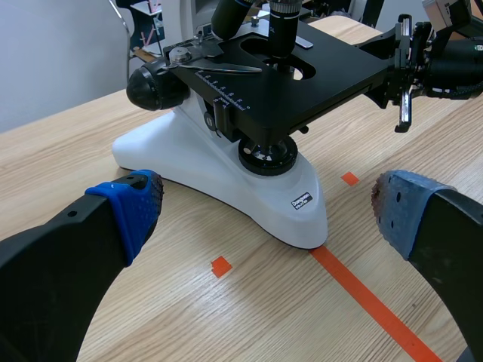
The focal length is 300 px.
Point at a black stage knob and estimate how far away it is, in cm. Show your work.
Position in the image: (155, 90)
Endpoints: (135, 70), (172, 106)
Size in pixels = sqrt((172 - 135)**2 + (106 - 70)**2) = 52 px
Real size ~ 5.1 cm
Depth = focal length * real size / size in pixels = 300 * 5.1 / 52 = 29.4 cm
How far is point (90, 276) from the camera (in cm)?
8.1
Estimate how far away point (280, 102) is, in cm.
21.8
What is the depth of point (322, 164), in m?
0.421
